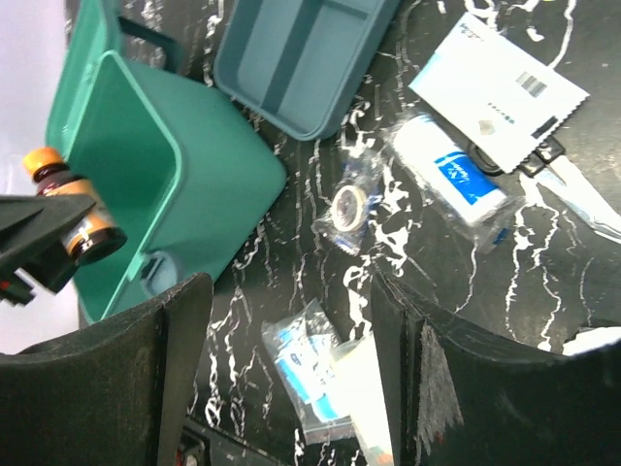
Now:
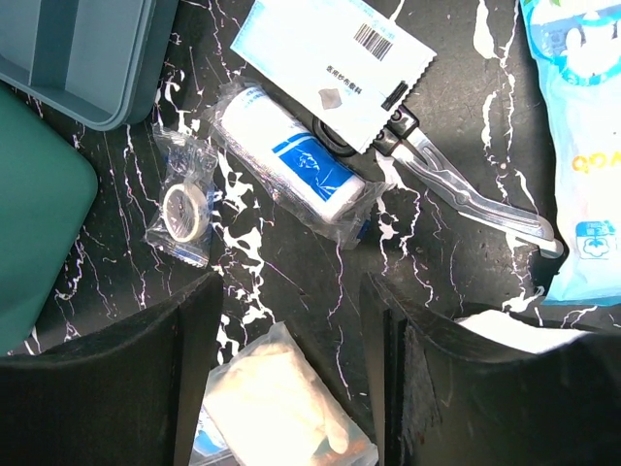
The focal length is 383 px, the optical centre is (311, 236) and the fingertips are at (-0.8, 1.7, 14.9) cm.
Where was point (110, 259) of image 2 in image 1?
[281, 241]
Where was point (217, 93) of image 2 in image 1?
[393, 119]
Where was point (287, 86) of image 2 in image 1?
[450, 117]
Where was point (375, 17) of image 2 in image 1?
[534, 65]
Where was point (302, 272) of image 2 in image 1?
[438, 269]
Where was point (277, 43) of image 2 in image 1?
[448, 83]
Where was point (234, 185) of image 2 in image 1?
[392, 192]
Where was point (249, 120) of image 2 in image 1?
[418, 138]
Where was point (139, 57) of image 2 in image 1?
[342, 90]
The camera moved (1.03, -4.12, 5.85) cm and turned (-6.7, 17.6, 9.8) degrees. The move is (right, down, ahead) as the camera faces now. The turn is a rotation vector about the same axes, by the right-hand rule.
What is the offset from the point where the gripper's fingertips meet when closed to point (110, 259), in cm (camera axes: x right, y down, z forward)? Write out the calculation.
Match in image 1: (281, 241)
Lens distortion: small
Corrected for the turn = (281, 241) rotated by (6.7, -17.6, -9.8) degrees = (153, 211)
Disparity in y = 211 − 259 = -48 px
Pixels from centre = 211 − 236 = -25 px
Depth = (focal length × move down − pixels from centre × move ahead) / disparity = (383 × (-4.12) − (-25) × 5.85) / (-48) = (-1577.96 − (-146.25)) / (-48) = -1431.71 / (-48) = 29.8 cm
Right of the camera ≈ -15.8 cm
Down from the camera ≈ 1.8 cm
From the fingertips = (right, down, depth) − fingertips = (-15.8, 1.8, 29.8) − (-0.8, 1.7, 14.9) = (-15.0, 0.1, 14.9) cm
If I closed now, would that point be between the fingertips? no
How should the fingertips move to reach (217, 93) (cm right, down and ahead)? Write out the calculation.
Match in image 1: (393, 119)
Lens distortion: small
Corrected for the turn = (393, 119) rotated by (6.7, -17.6, -9.8) degrees = (250, 67)
Disparity in x = 250 − 217 = 33 px
Pixels from centre = 250 − 311 = -61 px
Depth = (focal length × move right − pixels from centre × move ahead) / disparity = (383 × 1.03 − (-61) × 5.85) / 33 = (394.49 − (-356.85)) / 33 = 751.34 / 33 = 22.8 cm
Right of the camera = (x − centre x) × depth / focal length = (217 − 311) × 22.8 / 383 = -5.6 cm
Down from the camera = (y − centre y) × depth / focal length = (93 − 236) × 22.8 / 383 = -8.5 cm
From the fingertips = (right, down, depth) − fingertips = (-5.6, -8.5, 22.8) − (-0.8, 1.7, 14.9) = (-4.8, -10.2, 7.9) cm
If I closed now, would that point be between the fingertips? no
